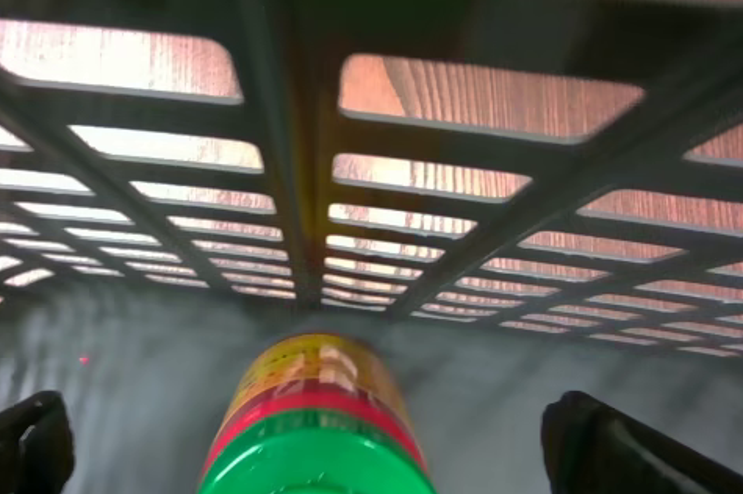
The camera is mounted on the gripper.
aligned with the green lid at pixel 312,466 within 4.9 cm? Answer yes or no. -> Yes.
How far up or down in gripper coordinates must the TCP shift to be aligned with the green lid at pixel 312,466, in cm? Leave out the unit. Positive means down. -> 2.0
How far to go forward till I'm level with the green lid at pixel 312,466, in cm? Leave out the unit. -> 0.6
